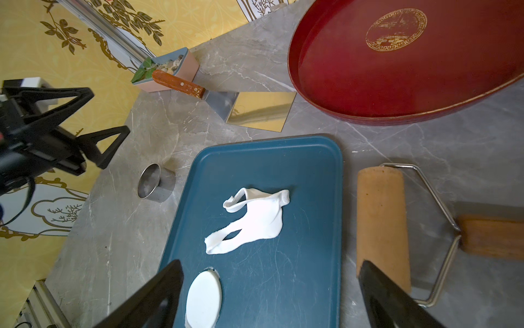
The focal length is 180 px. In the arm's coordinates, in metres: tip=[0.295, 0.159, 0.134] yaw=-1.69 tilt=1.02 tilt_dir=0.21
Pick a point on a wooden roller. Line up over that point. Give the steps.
Wooden roller: at (383, 247)
Going straight down, the gripper lands at: (324, 268)
Offset right in the image ≈ 0.058 m
Offset up in the image ≈ 0.014 m
Image right, in the arm's axes = (cos(yaw), sin(yaw)) = (cos(-1.69), sin(-1.69)) = (-0.119, -0.993)
Image up, in the arm's axes = (-sin(yaw), cos(yaw)) = (0.993, -0.119)
Move = offset right × image right + offset up × image up = 0.058 × (-0.119, -0.993) + 0.014 × (0.993, -0.119) = (0.007, -0.059) m
New position = tip + move = (0.295, 0.159) + (0.007, -0.059) = (0.302, 0.100) m
Length of the move = √(0.007² + (-0.059)²) = 0.059 m
Already lined up (within 0.02 m)? 0.059 ≥ 0.02, so no
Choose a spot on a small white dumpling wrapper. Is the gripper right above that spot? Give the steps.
Small white dumpling wrapper: at (204, 294)
Going straight down, the gripper lands at: (324, 268)
Offset right in the image ≈ -0.159 m
Offset up in the image ≈ -0.031 m
Image right, in the arm's axes = (cos(yaw), sin(yaw)) = (cos(-1.69), sin(-1.69)) = (-0.119, -0.993)
Image up, in the arm's axes = (-sin(yaw), cos(yaw)) = (0.993, -0.119)
Move = offset right × image right + offset up × image up = -0.159 × (-0.119, -0.993) + (-0.031) × (0.993, -0.119) = (-0.012, 0.162) m
New position = tip + move = (0.295, 0.159) + (-0.012, 0.162) = (0.283, 0.321) m
Length of the move = √((-0.012)² + 0.162²) = 0.162 m
Lined up (within 0.02 m)? 0.162 ≥ 0.02, so no
